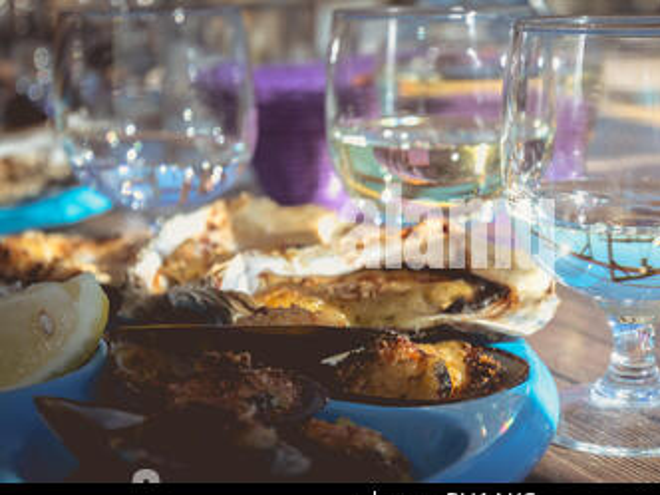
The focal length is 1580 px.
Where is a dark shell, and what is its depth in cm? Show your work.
Location: (305, 350)
Edge pixels: (114, 334), (527, 370)
Span in pixels = sqrt((527 - 114)^2 + (370 - 334)^2) = 415 px
Physical span: about 9.9 cm
Depth = focal length * physical span / span in pixels = 1580 * 9.9 / 415 = 37.7 cm
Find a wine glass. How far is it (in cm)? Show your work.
Location: (639, 193)
Edge pixels: (639, 452), (643, 18)
Span in pixels = sqrt((643 - 639)^2 + (452 - 18)^2) = 434 px
Physical span: about 11.2 cm
Depth = focal length * physical span / span in pixels = 1580 * 11.2 / 434 = 40.8 cm
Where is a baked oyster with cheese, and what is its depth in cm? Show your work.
Location: (344, 271)
Edge pixels: (142, 251), (555, 295)
Span in pixels = sqrt((555 - 142)^2 + (295 - 251)^2) = 415 px
Physical span: about 11.5 cm
Depth = focal length * physical span / span in pixels = 1580 * 11.5 / 415 = 43.8 cm
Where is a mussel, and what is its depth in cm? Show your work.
Location: (319, 362)
Edge pixels: (112, 354), (525, 370)
Span in pixels = sqrt((525 - 112)^2 + (370 - 354)^2) = 413 px
Physical span: about 9.8 cm
Depth = focal length * physical span / span in pixels = 1580 * 9.8 / 413 = 37.5 cm
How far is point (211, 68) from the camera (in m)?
0.541
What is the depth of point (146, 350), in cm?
36.7
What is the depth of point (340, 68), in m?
0.504
